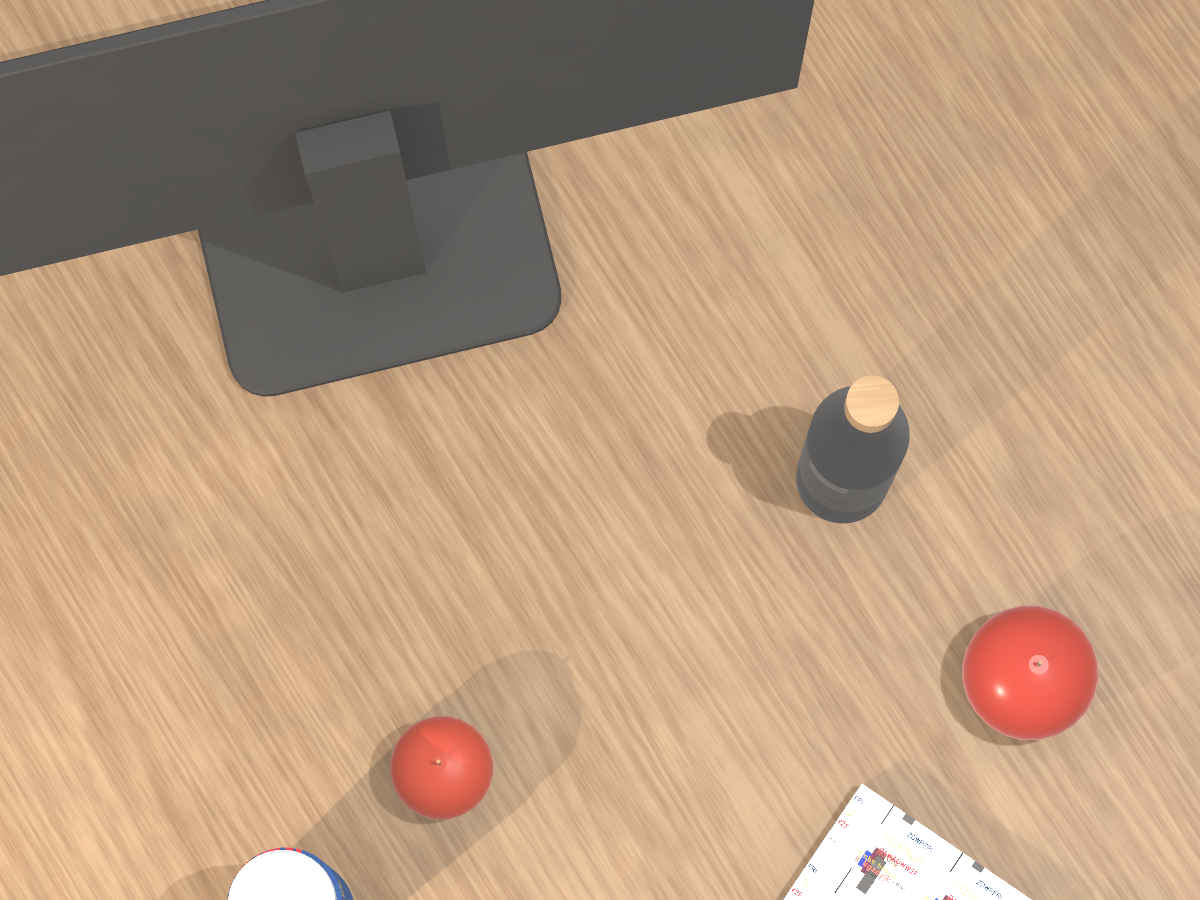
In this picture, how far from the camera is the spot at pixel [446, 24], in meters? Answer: The spot at pixel [446, 24] sits about 1.68m away.
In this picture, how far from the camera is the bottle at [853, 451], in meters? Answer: The bottle at [853, 451] sits about 1.86m away.
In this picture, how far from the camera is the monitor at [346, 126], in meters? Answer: The monitor at [346, 126] sits about 1.79m away.
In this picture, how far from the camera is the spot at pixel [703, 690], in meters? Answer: The spot at pixel [703, 690] sits about 2.01m away.
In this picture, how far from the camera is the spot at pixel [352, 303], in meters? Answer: The spot at pixel [352, 303] sits about 2.05m away.
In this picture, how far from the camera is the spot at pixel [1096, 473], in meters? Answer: The spot at pixel [1096, 473] sits about 2.03m away.
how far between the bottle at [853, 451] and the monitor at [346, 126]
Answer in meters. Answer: Straight line: 0.35m.
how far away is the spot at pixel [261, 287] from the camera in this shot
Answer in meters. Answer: Maybe 2.05m.
